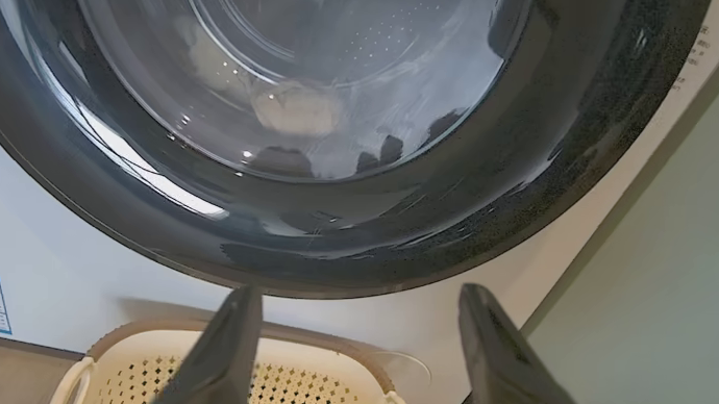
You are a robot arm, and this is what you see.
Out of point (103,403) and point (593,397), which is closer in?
Point (103,403)
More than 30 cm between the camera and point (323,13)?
Yes
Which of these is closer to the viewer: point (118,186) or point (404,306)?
Point (118,186)
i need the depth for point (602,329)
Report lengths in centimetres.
Approx. 52.5 cm
